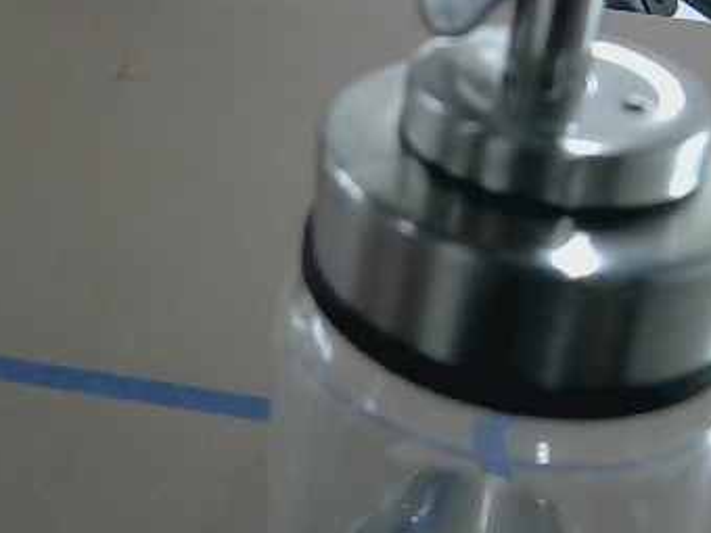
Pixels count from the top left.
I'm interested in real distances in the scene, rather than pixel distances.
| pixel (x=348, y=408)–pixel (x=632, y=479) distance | 5 centimetres |
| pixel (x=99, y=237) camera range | 37 centimetres |
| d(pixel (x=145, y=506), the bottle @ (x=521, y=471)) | 18 centimetres |
